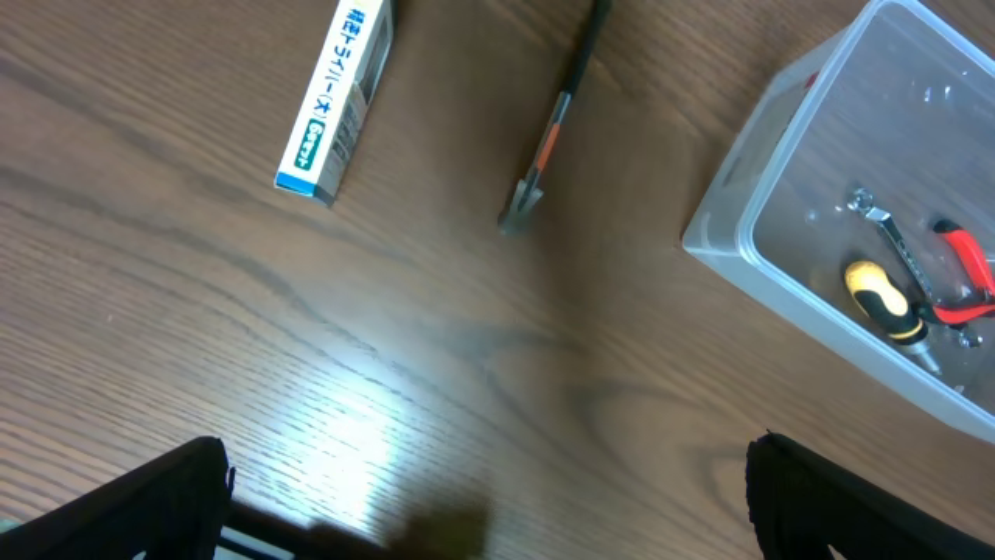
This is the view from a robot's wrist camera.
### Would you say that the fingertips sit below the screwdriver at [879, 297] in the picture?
Yes.

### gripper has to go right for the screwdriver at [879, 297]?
Yes.

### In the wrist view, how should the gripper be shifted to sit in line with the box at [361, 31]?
7.6 cm to the left; 7.4 cm up.

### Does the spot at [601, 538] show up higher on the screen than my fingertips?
No.

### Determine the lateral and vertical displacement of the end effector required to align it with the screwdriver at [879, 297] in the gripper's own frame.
28.9 cm to the right; 10.8 cm down.

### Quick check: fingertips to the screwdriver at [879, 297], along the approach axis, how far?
Roughly 26.8 cm.

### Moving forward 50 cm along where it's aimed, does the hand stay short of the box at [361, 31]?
No.

